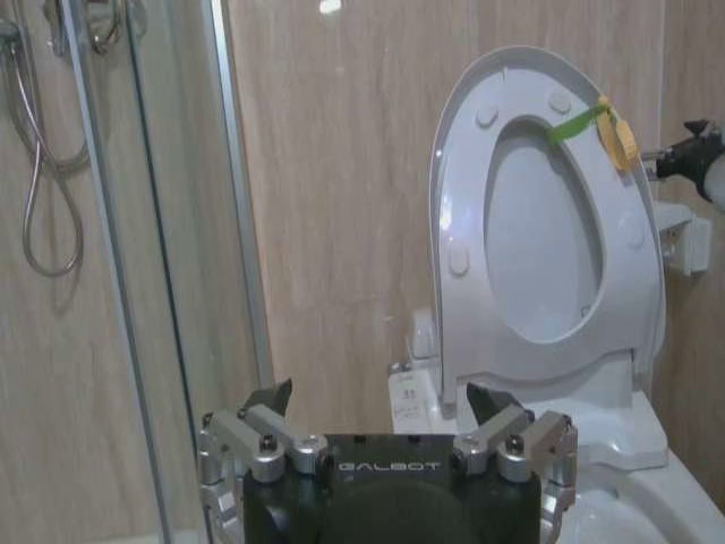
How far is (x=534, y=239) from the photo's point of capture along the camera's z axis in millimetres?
688

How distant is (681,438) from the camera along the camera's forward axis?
0.978 meters

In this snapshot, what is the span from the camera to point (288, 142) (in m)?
0.941

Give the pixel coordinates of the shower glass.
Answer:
[147,227]

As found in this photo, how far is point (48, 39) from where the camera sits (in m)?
0.893

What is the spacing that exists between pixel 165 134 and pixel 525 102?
680 mm

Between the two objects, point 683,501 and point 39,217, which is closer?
point 683,501

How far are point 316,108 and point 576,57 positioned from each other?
2.176 feet

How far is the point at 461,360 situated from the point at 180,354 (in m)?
0.494

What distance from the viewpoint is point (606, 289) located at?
2.012 feet

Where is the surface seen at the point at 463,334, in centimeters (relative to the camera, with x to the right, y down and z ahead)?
(16.8, 7.7, 63.2)

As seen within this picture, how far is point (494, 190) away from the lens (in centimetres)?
68.5

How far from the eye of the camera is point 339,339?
1009 millimetres

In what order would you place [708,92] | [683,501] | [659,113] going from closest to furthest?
[683,501] → [708,92] → [659,113]

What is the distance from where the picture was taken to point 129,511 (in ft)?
3.473

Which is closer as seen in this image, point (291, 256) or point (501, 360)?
point (501, 360)

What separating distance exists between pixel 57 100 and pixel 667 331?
1661mm

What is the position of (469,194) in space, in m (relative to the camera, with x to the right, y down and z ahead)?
(0.180, -0.106, 0.639)
